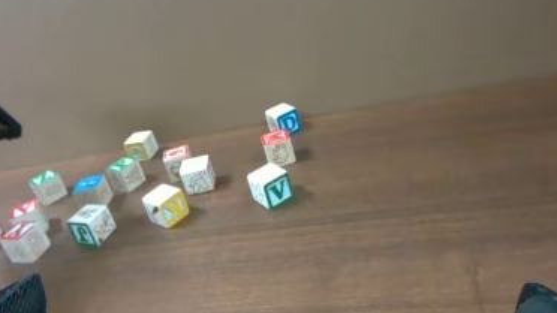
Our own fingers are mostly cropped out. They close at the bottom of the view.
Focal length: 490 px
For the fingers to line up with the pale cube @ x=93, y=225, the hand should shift 182mm left.
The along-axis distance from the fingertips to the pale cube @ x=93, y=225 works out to 314mm.
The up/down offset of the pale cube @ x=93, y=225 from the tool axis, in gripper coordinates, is 210mm down.
